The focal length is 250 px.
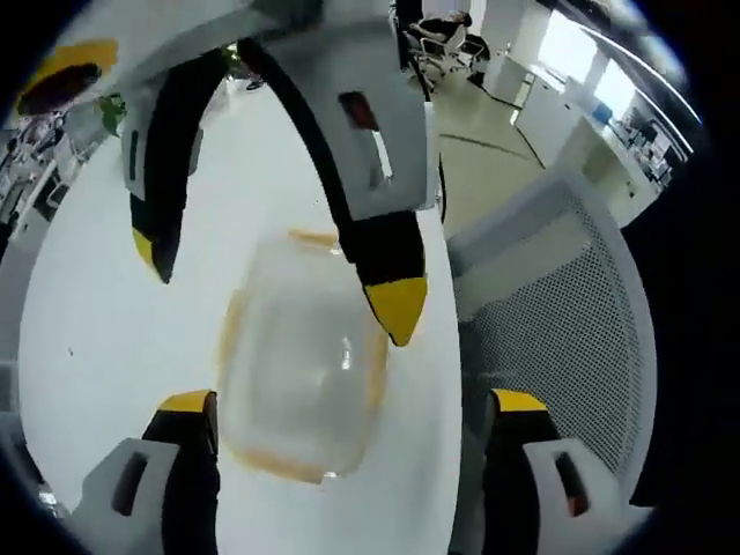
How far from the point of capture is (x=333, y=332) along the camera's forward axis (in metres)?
0.234

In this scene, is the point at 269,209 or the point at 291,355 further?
the point at 269,209

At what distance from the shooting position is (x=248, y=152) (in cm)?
34.0

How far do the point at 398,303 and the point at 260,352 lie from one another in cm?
18.8

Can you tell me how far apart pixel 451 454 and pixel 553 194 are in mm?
268

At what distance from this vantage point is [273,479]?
16.7cm

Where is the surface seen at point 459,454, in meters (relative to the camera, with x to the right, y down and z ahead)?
(0.099, 0.178, 0.188)

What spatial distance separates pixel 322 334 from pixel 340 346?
2.1cm

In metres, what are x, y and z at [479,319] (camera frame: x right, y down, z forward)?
(0.139, 0.048, 0.268)

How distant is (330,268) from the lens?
262 millimetres

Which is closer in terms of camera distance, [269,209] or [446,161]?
[269,209]

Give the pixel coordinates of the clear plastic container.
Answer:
[298,368]

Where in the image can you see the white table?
[104, 324]

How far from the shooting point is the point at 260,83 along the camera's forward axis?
0.477 m

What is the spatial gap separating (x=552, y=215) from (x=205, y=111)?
0.736 meters

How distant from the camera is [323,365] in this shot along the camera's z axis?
0.723 ft

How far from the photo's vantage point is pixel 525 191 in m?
0.191

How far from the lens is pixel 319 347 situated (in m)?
0.227

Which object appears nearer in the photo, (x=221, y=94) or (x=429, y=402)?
(x=429, y=402)

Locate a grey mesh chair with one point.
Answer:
(555, 312)
